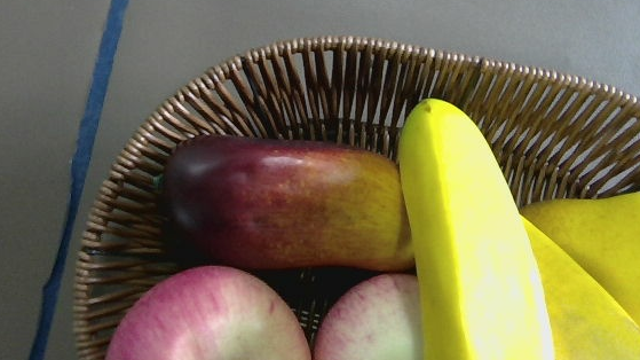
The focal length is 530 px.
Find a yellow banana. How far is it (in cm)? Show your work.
Location: (488, 346)
Opposite edges: (416, 259), (530, 247)
Span in pixels = √((530 - 416)² + (259 - 247)²) = 115 px
Physical span ≈ 3.9 cm
Distance = focal length × physical span / span in pixels = 530 × 3.9 / 115 = 18.0 cm
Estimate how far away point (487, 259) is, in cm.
17.9
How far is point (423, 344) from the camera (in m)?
0.193
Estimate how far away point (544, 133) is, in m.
0.257
